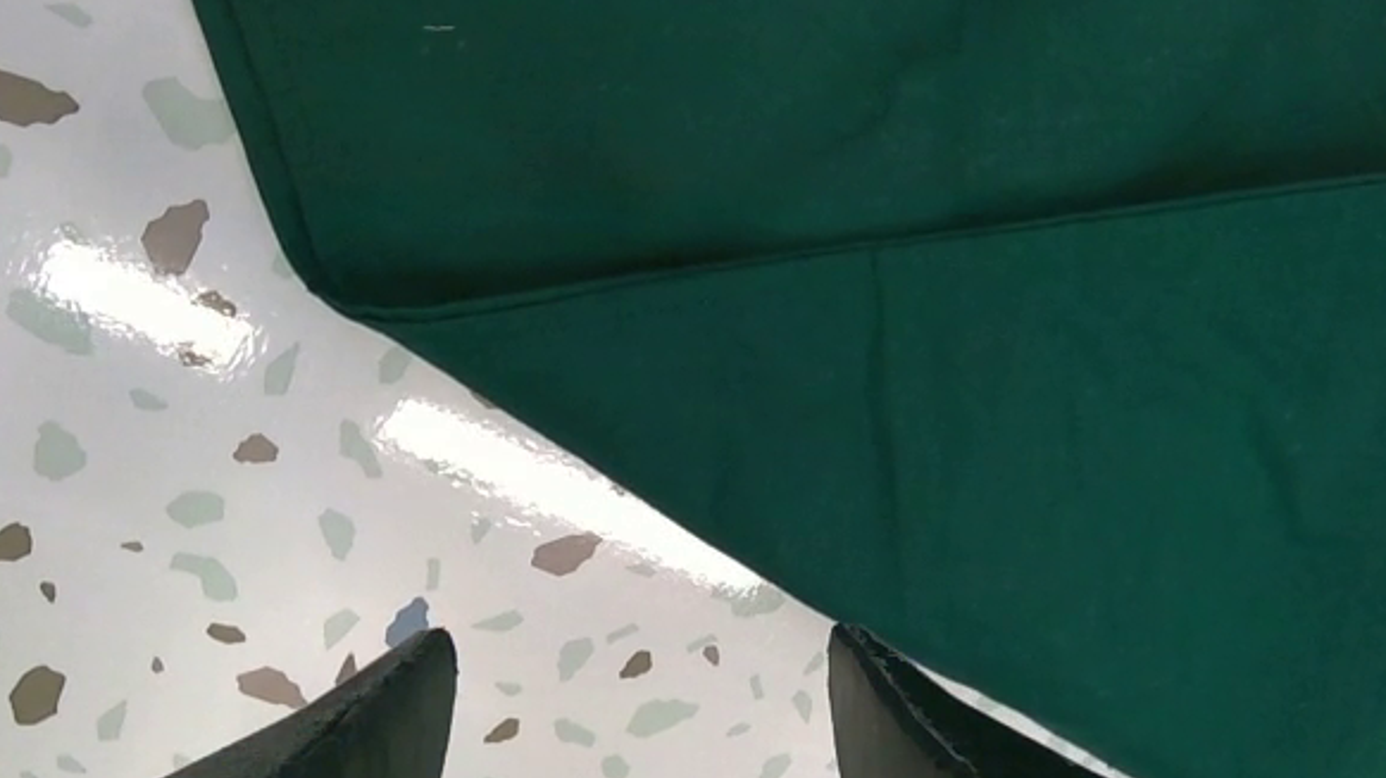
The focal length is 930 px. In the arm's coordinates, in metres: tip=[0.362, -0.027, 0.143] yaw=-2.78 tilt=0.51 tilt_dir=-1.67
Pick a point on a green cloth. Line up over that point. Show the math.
Green cloth: at (972, 255)
Going straight down, the gripper lands at: (552, 408)
Error right in the picture: about 0.126 m
Error up in the picture: about 0.038 m
Picture right, in the arm's axes = (cos(yaw), sin(yaw)) = (cos(-2.78), sin(-2.78)) = (-0.935, -0.354)
Picture up, in the arm's axes = (-sin(yaw), cos(yaw)) = (0.354, -0.935)
Move = error right * picture right + error up * picture up = 0.126 * (-0.935, -0.354) + 0.038 * (0.354, -0.935) = (-0.104, -0.080) m
Goal = tip + move = (0.362, -0.027) + (-0.104, -0.080) = (0.258, -0.107) m
Length of the move = sqrt((-0.104)^2 + (-0.080)^2) = 0.131 m
Lined up already (within 0.02 m)? 0.131 >= 0.02, so no
